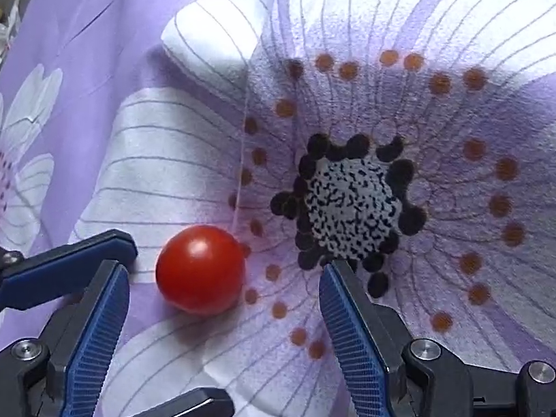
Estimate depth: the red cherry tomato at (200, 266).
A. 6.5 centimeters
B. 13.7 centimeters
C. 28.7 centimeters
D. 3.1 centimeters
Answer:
B
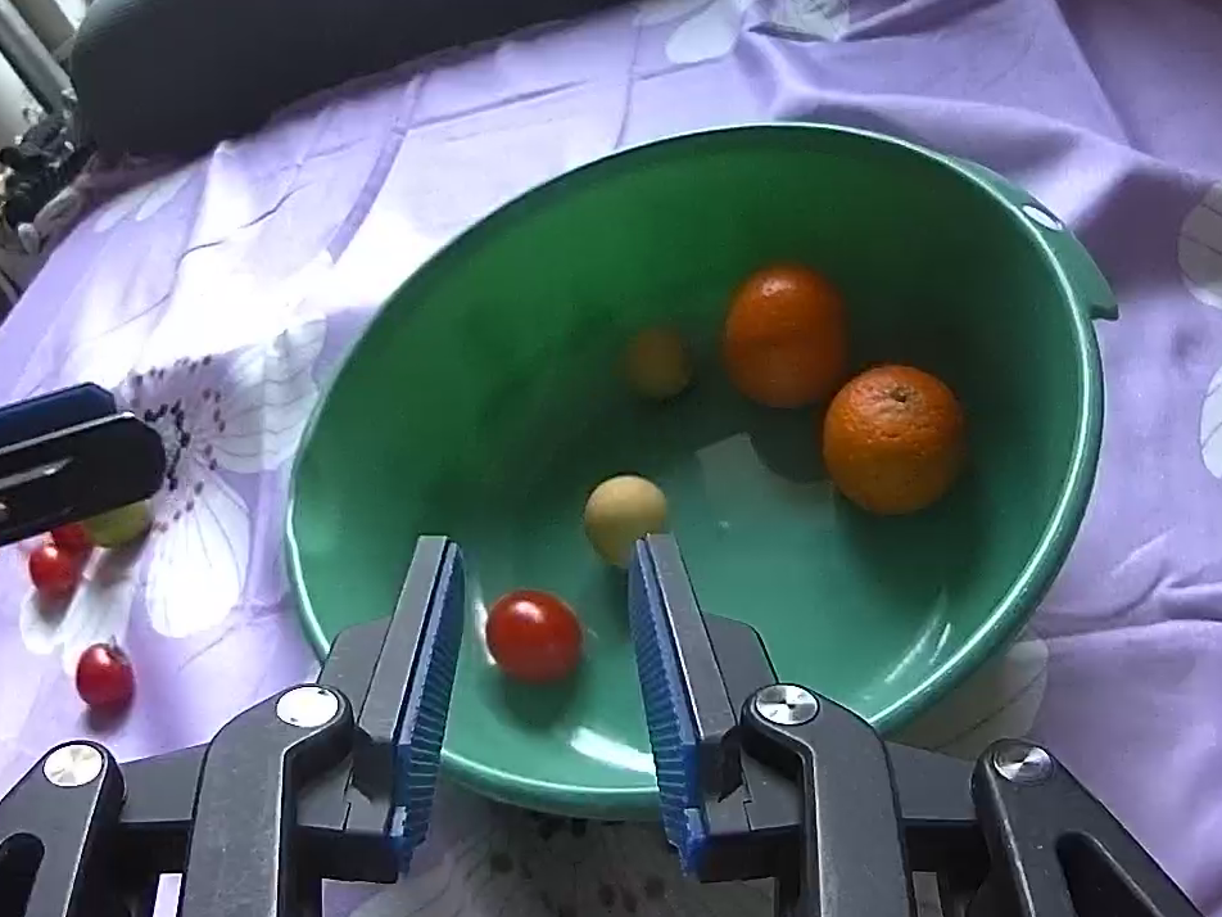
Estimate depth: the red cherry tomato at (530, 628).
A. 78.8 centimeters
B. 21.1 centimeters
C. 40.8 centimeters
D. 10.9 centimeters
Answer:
B
